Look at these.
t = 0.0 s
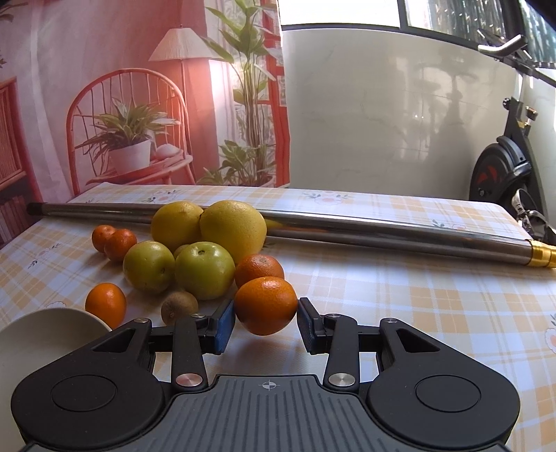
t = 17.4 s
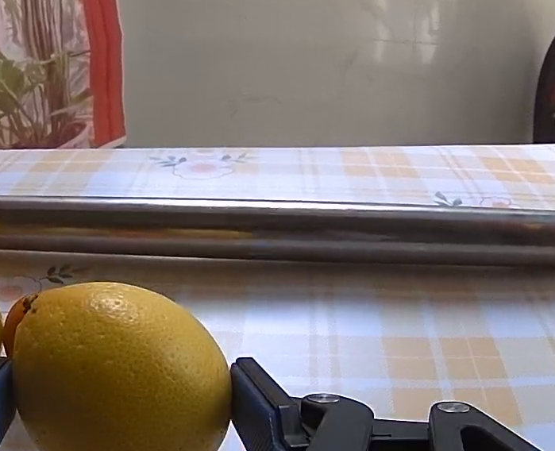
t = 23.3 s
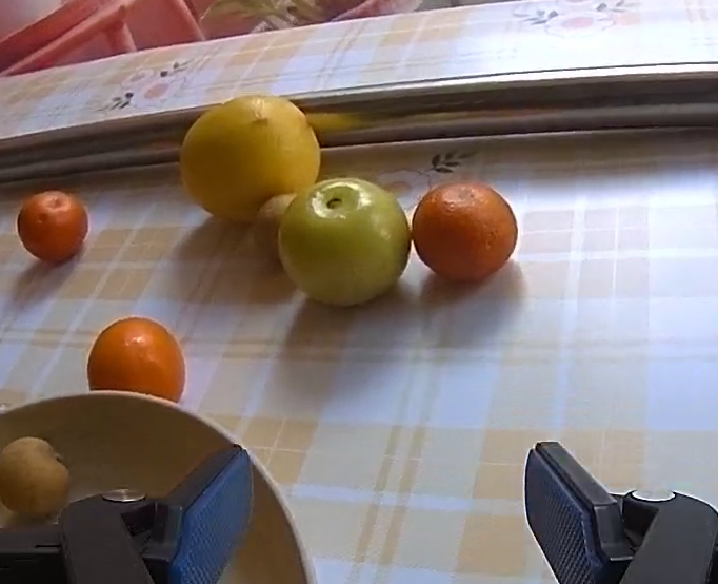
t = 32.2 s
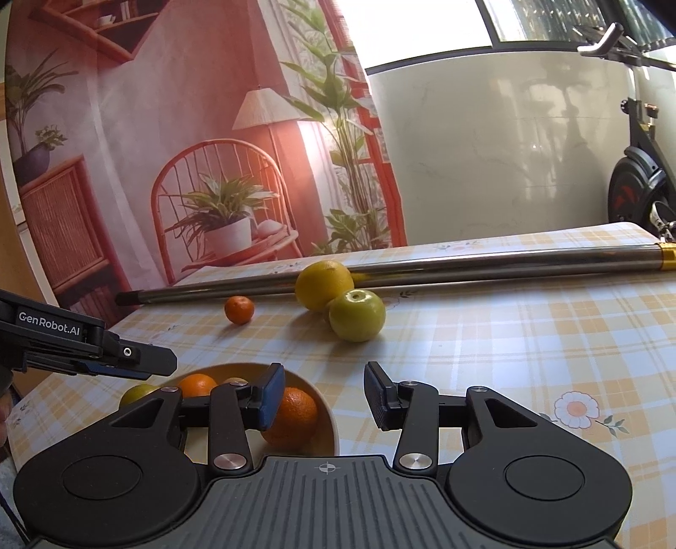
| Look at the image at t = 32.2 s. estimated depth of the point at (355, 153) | 106.1 centimetres |
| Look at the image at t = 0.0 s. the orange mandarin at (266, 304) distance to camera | 12.7 centimetres |
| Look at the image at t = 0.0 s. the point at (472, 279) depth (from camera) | 18.6 centimetres |
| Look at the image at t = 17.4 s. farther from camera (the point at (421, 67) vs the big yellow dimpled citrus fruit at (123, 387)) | the point at (421, 67) |
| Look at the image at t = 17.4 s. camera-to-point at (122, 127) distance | 123.8 centimetres |
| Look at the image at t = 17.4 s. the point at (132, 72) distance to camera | 130.0 centimetres |
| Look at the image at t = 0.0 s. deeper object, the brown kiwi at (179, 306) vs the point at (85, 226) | the point at (85, 226) |
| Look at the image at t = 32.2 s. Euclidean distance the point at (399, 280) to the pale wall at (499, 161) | 115.6 centimetres |
